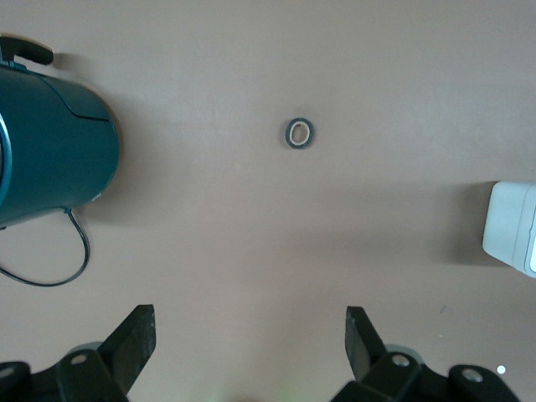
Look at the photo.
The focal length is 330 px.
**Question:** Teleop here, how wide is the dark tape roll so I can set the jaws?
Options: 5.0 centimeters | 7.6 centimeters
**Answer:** 5.0 centimeters

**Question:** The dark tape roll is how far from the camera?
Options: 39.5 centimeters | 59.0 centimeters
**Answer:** 59.0 centimeters

